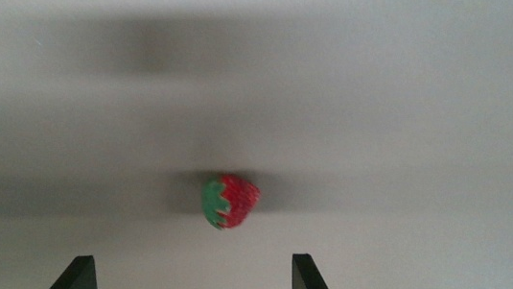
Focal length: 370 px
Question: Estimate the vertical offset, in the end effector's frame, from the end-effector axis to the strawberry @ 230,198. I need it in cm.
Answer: Move 2.1 cm up.

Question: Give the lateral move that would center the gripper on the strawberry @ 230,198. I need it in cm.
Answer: Approximately 1.8 cm to the right.

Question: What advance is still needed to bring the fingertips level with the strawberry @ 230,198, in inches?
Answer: 1.8 in or so.

